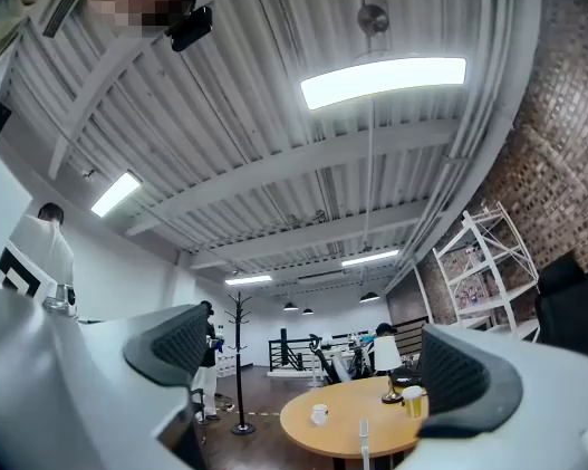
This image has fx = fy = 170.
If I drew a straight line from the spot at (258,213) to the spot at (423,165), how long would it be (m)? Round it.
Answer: 2.5 m.
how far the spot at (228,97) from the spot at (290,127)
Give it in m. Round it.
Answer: 0.6 m.
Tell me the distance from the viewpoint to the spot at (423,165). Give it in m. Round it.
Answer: 1.8 m.
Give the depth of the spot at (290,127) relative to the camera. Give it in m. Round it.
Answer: 1.5 m.
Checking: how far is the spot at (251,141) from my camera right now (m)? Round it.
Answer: 1.6 m.
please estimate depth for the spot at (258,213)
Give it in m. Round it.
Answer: 2.6 m.
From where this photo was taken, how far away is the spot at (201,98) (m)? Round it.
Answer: 1.1 m.
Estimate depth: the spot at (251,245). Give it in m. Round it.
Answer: 3.1 m.
